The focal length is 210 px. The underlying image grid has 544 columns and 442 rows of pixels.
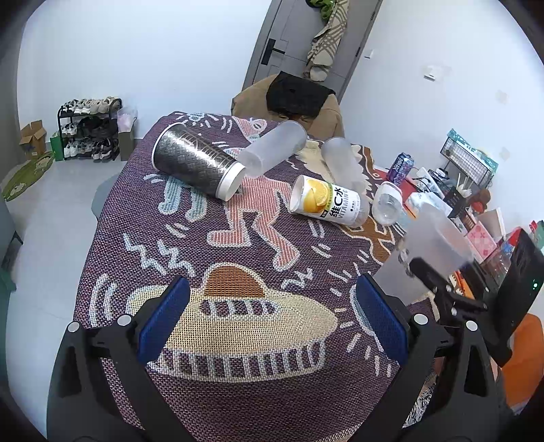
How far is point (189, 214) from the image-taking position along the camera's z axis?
276 millimetres

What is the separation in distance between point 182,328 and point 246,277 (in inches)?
3.73

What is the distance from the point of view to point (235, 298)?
8.36 inches

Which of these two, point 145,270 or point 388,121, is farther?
point 388,121

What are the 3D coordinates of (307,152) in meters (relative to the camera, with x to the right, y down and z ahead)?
(0.095, -0.176, 0.543)

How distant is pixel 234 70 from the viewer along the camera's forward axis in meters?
1.33

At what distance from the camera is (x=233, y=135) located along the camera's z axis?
48.4 centimetres

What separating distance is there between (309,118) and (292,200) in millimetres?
766

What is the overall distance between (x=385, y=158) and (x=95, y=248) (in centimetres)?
149.7

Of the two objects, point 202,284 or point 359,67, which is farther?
point 359,67

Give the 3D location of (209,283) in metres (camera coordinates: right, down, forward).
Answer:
(-0.068, 0.071, 0.214)

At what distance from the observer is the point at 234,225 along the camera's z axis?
286 mm

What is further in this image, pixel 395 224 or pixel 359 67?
pixel 359 67

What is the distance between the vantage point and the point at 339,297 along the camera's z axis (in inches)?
9.88

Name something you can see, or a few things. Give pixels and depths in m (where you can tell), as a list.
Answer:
- dark metal tumbler (197, 165): 0.273 m
- chair (252, 105): 0.960 m
- patterned tablecloth (170, 238): 0.238 m
- clear bottle (387, 204)

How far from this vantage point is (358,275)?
287 millimetres

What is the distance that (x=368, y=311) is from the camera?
9.3cm

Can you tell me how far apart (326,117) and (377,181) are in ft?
1.55
